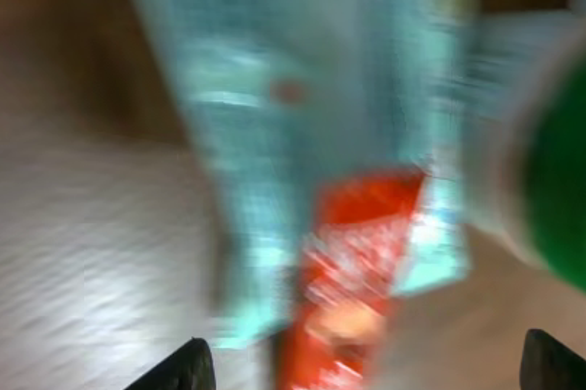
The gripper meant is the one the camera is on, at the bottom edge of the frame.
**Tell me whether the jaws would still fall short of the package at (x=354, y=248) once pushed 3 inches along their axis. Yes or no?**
no

